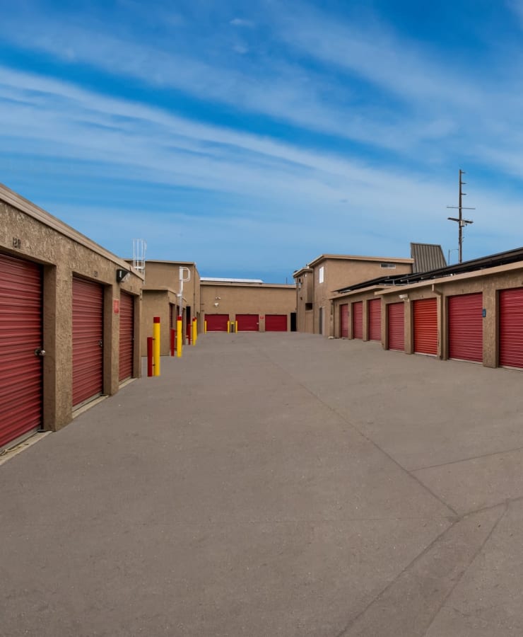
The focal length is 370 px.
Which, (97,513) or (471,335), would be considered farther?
(471,335)

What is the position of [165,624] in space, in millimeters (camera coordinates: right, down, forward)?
(-543, 1721, 2076)

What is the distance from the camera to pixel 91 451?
15.8 feet

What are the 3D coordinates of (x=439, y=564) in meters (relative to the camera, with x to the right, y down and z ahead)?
(1.25, 1.72, 2.58)

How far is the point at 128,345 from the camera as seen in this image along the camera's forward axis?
417 inches

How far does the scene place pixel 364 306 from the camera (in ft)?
77.2

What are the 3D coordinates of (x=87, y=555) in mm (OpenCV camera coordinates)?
(-1252, 1711, 2660)

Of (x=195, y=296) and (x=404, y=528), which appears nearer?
(x=404, y=528)

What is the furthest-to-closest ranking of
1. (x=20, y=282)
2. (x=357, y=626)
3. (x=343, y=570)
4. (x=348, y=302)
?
(x=348, y=302)
(x=20, y=282)
(x=343, y=570)
(x=357, y=626)

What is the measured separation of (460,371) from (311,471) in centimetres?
885

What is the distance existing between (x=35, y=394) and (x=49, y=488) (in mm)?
2206

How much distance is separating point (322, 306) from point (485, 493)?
1175 inches

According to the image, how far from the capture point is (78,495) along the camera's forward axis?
3.59 metres

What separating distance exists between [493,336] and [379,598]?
38.3ft

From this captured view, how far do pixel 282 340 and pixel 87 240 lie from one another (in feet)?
68.6

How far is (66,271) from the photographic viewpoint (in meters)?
5.96

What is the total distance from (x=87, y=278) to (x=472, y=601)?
7220mm

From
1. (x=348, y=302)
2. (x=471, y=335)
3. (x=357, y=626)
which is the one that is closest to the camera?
(x=357, y=626)

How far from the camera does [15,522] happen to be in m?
3.09

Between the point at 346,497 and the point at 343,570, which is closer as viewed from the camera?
the point at 343,570

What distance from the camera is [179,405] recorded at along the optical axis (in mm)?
7371

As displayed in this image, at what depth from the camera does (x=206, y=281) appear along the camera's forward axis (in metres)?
46.6

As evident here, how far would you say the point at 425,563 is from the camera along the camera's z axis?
2.58m
